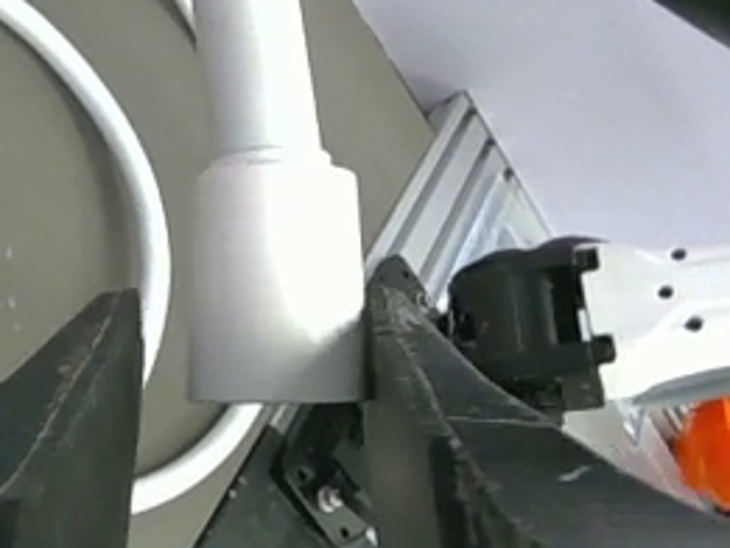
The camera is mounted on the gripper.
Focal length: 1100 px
1. how far away is point column 591, row 9 from the camera in this shot
In inches, please. Leave out the unit.
31.6
2. Estimate the distance between the camera and point column 359, row 185. In inches, please. Leave out the unit.
28.0
3. What's the camera's distance to point column 412, row 364? In inches, please. Leave out the unit.
4.6
4. How far off is point column 697, row 367 from whoever took this picture? In inches, please. Leave out the unit.
21.1
